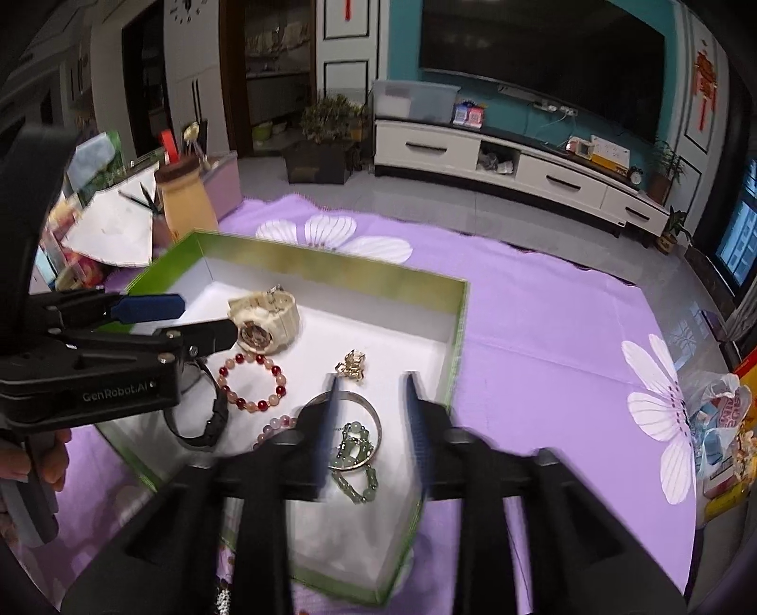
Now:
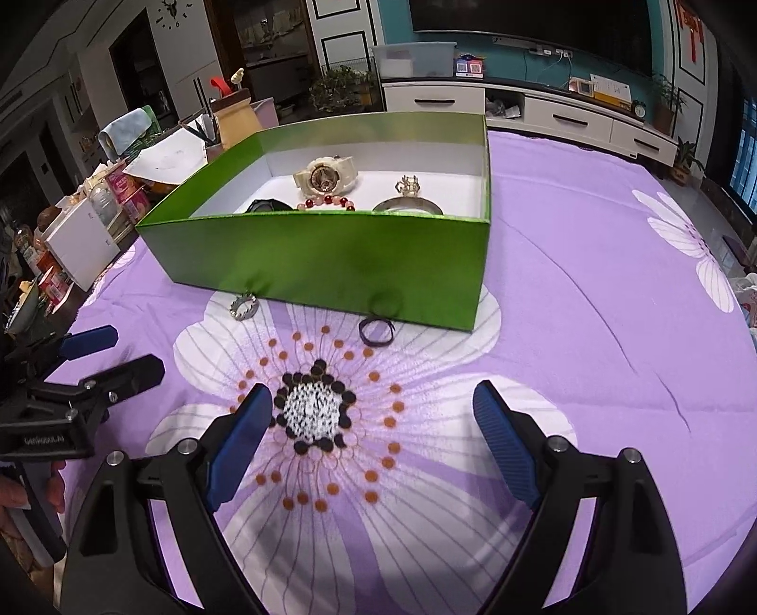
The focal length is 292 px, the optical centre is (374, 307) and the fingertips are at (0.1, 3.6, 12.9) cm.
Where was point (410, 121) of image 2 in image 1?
[372, 270]
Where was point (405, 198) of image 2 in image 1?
[341, 393]
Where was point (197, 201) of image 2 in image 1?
[124, 330]
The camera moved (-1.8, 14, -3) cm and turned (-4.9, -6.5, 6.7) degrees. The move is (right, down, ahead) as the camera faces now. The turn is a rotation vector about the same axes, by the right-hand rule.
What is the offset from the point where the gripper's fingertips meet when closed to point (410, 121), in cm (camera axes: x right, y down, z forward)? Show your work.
In image 1: (372, 270)
Lens distortion: too large to triangulate
Depth ≈ 25.0 cm
Right of the camera ≈ 3.7 cm
Down from the camera ≈ -18.8 cm
Offset = (right, down, depth) − fingertips = (3.7, -18.8, 25.0) − (0.1, 3.6, 12.9) = (3.6, -22.4, 12.1) cm
Is that point where the fingertips would close? no
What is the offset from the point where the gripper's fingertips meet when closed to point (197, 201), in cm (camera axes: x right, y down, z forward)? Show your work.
In image 1: (124, 330)
Lens distortion: too large to triangulate
Depth ≈ 24.9 cm
Right of the camera ≈ -18.4 cm
Down from the camera ≈ -11.1 cm
Offset = (right, down, depth) − fingertips = (-18.4, -11.1, 24.9) − (0.1, 3.6, 12.9) = (-18.5, -14.7, 12.0) cm
Is that point where the fingertips would close? no
